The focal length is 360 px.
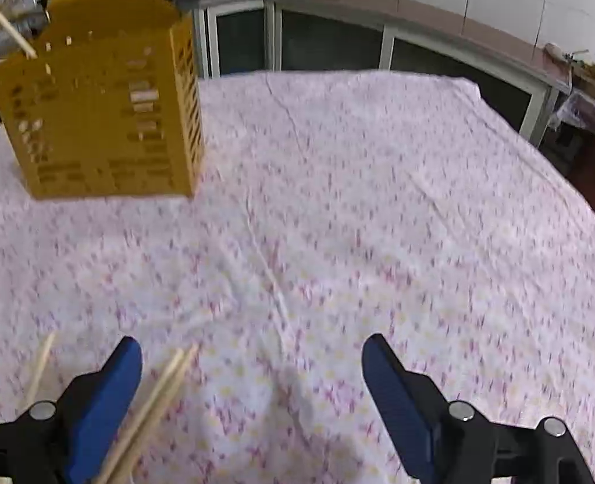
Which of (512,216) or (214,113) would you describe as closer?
(512,216)

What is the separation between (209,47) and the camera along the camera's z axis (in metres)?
1.107

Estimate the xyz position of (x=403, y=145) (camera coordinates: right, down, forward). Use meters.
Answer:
(0.105, -0.093, 0.332)

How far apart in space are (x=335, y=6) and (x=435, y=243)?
1.083 metres

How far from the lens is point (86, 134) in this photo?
0.218m

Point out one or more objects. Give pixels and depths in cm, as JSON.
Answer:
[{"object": "pink flowered cloth", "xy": [337, 221], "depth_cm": 25.3}]

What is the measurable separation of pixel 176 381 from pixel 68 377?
0.063 metres

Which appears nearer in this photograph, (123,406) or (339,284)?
(123,406)

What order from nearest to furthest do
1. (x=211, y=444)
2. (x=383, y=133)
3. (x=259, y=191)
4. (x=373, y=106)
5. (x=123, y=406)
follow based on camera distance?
(x=123, y=406), (x=211, y=444), (x=259, y=191), (x=383, y=133), (x=373, y=106)

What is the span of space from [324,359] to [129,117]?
0.197 m

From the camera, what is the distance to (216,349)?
0.596ft

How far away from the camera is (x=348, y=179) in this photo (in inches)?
11.33

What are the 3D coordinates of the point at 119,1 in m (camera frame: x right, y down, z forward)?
(-0.133, -0.192, 0.210)

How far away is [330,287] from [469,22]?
54.41 inches

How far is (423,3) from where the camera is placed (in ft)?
4.095

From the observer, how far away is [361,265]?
228mm

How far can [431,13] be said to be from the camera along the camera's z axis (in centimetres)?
104.7

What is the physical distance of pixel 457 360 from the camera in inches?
7.28
